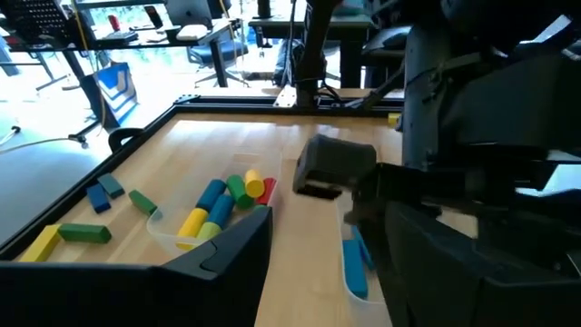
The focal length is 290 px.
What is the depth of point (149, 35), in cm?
209.4
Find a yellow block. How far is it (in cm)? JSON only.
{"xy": [252, 180], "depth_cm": 45.4}
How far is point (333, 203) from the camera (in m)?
0.49
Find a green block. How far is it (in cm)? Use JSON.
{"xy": [73, 232], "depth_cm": 44.8}
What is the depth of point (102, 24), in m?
2.34
